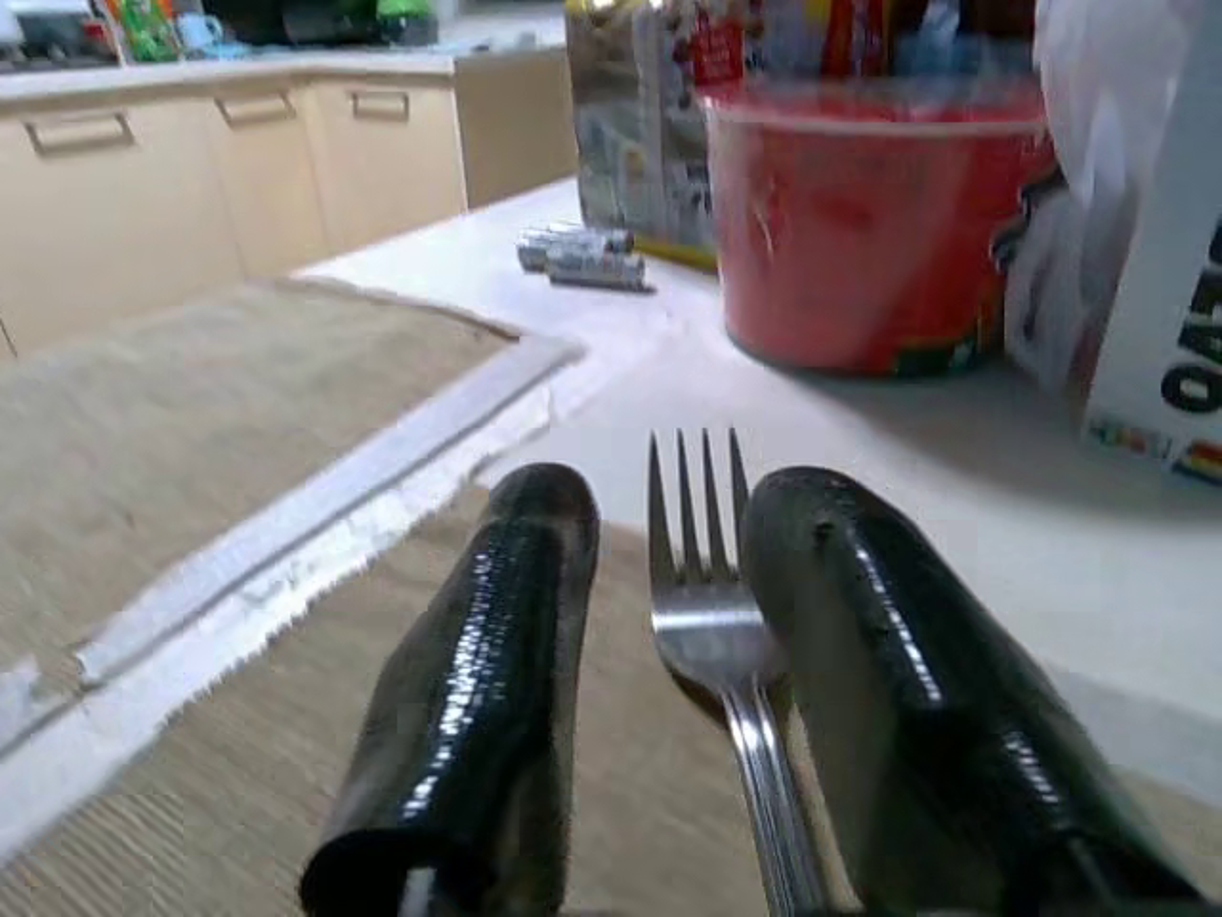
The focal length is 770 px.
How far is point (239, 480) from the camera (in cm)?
21.8
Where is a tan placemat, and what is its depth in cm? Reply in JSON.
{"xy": [155, 430], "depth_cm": 24.2}
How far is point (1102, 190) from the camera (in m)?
0.195
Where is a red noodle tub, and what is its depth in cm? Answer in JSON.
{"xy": [867, 199], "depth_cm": 23.1}
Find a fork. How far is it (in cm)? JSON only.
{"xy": [715, 640], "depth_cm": 15.6}
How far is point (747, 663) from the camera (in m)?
0.150
